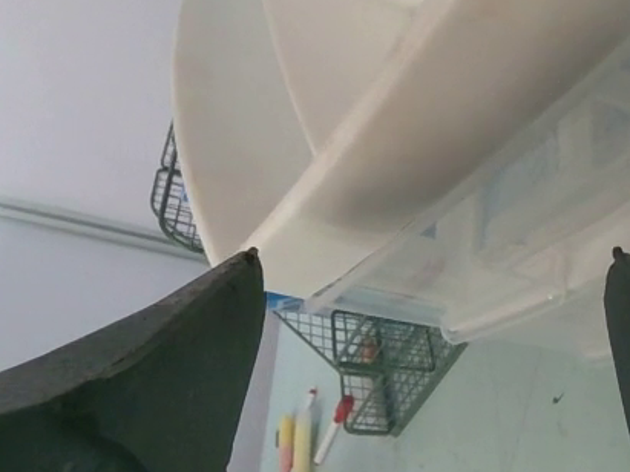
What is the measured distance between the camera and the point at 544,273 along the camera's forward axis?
19.1 centimetres

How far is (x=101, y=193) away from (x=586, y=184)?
1060 mm

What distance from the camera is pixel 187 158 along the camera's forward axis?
0.244 metres

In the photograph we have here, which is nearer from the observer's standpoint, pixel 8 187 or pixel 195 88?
pixel 195 88

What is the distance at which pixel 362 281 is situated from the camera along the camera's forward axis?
0.683ft

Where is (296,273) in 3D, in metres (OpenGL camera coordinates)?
(-0.005, -0.011, -0.207)

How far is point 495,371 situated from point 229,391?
380 mm

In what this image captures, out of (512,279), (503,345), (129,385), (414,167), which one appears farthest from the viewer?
(503,345)

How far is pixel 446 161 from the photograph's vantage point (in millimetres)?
134

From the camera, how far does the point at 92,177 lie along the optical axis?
1081 mm

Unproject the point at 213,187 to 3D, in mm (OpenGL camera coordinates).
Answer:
(-34, 17, -241)

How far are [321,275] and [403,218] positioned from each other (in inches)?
1.98

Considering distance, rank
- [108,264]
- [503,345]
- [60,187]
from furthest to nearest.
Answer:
[108,264], [60,187], [503,345]

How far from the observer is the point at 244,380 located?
0.138 meters

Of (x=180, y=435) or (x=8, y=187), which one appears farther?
(x=8, y=187)

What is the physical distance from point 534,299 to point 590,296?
0.018 meters

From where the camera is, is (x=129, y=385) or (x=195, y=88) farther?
(x=195, y=88)

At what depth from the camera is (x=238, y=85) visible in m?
0.258

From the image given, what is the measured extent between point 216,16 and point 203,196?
0.249ft

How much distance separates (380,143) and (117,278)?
111.6 cm

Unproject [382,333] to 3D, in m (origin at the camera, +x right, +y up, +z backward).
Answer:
(0.072, -0.100, -0.693)

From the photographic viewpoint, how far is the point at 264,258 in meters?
0.198

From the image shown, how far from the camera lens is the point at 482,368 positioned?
0.491 meters
